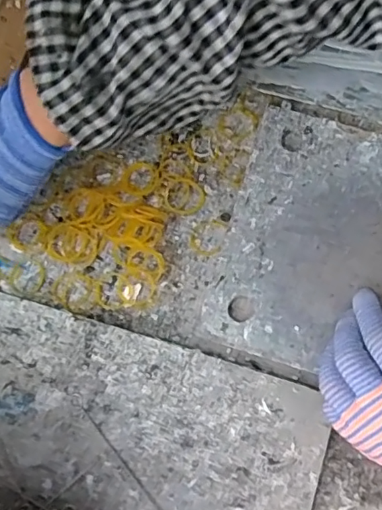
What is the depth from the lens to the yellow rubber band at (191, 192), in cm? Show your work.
Edge pixels: (163, 196), (206, 196)
Physical span parallel to the image plane ~ 3.5 cm
Span in the image = 206 - 163 = 43 px
Focal length ~ 530 px
Depth = focal length * physical span / span in the image = 530 * 3.5 / 43 = 43.1 cm
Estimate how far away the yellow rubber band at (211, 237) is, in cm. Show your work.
Edge pixels: (189, 237), (225, 237)
Physical span parallel to the image plane ~ 2.8 cm
Span in the image = 225 - 189 = 36 px
Depth = focal length * physical span / span in the image = 530 * 2.8 / 36 = 41.2 cm
